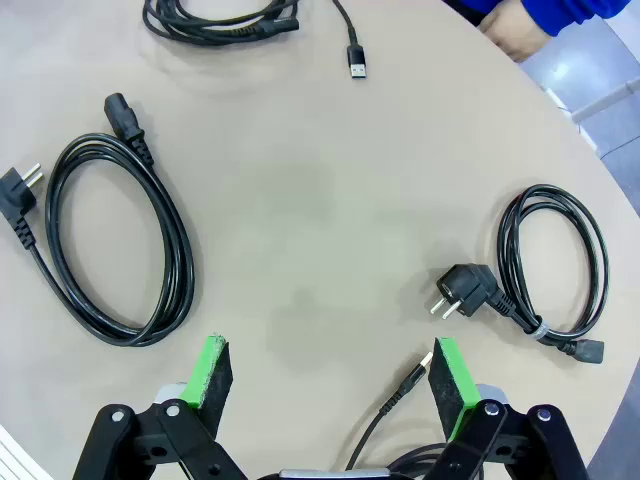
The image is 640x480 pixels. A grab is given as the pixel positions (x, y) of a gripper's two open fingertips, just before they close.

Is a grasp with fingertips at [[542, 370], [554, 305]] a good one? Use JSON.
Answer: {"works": true}

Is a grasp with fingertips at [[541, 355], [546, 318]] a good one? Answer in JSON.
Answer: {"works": true}

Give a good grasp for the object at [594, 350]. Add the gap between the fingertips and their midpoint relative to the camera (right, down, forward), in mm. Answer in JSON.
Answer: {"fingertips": [[522, 349], [534, 300]], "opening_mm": 44, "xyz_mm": [181, 66, 275]}

